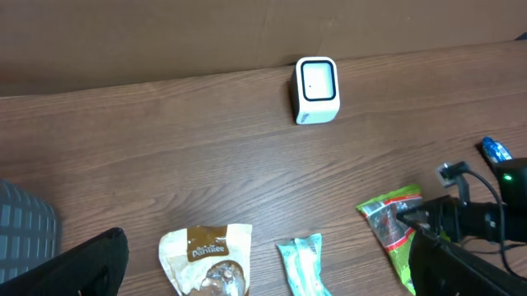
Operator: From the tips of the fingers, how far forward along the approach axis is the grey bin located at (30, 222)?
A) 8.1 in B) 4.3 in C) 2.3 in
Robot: A
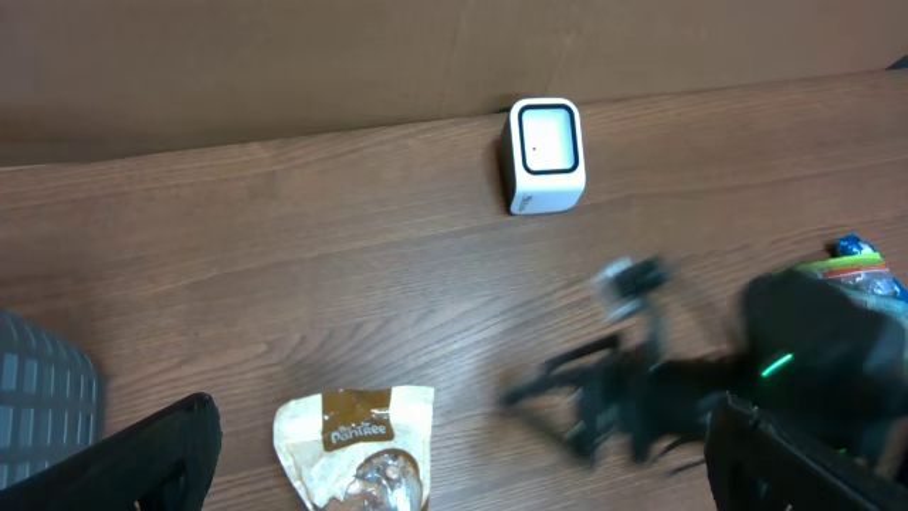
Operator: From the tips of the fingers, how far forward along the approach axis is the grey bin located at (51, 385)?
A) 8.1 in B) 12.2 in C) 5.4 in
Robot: A
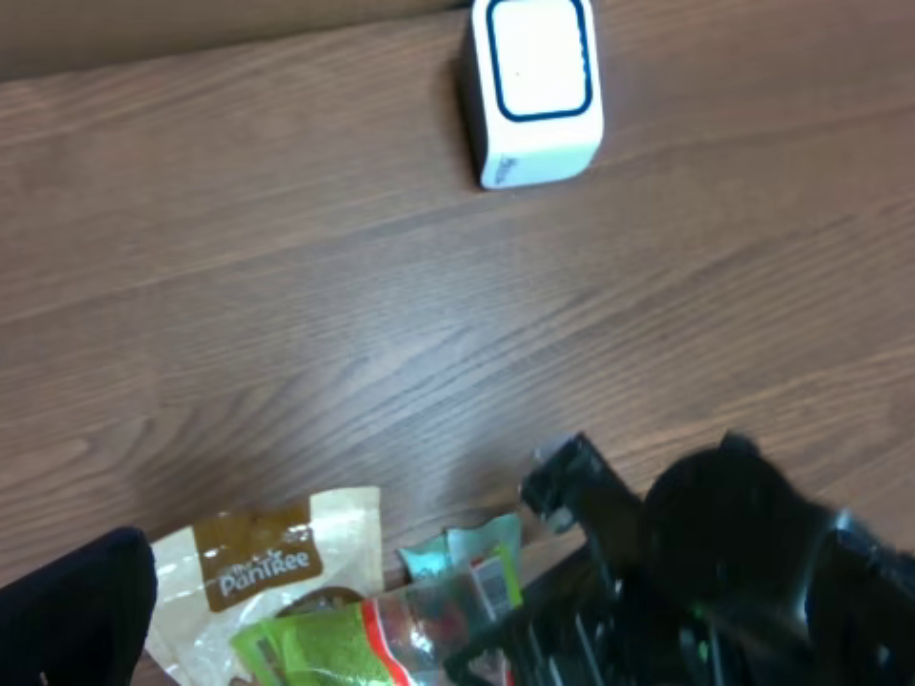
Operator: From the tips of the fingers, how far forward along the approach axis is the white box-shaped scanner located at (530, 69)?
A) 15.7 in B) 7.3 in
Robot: A
